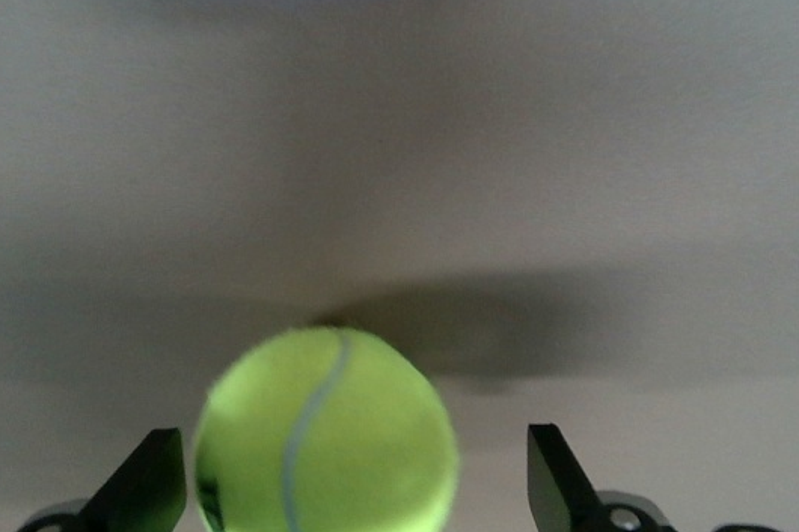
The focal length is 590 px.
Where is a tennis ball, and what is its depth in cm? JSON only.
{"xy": [326, 457], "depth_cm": 12.9}
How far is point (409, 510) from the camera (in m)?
0.133
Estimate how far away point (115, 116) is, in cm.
14.1
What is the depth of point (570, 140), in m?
0.136
